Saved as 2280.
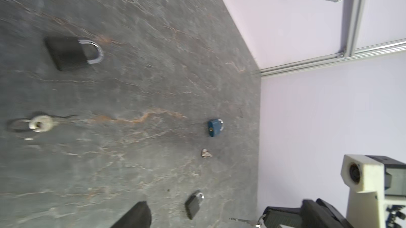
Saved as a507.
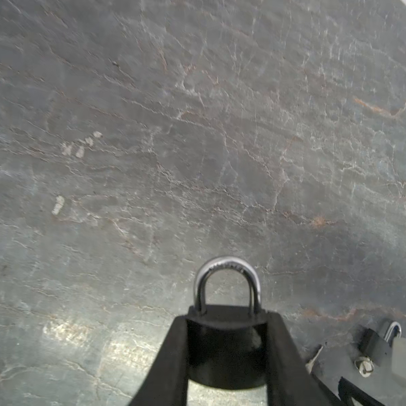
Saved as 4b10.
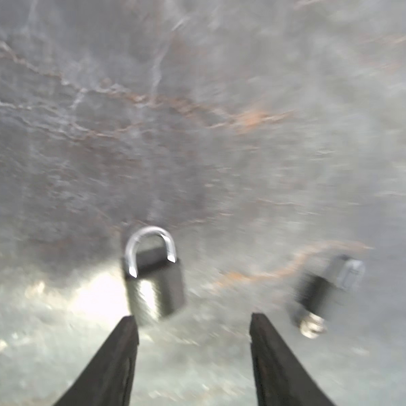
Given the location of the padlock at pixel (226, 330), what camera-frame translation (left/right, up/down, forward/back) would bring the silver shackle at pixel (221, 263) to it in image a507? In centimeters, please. 0.2 cm right, 1.8 cm down, 1.4 cm back.
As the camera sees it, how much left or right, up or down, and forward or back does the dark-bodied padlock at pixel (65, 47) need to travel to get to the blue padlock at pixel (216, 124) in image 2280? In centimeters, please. 15.6 cm right, 9.2 cm down, 25.4 cm forward.
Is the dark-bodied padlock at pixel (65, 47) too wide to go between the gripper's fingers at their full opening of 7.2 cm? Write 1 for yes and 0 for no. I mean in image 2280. 0
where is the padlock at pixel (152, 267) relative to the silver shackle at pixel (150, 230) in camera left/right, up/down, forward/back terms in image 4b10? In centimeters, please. 0.1 cm right, 2.0 cm down, 0.2 cm forward.
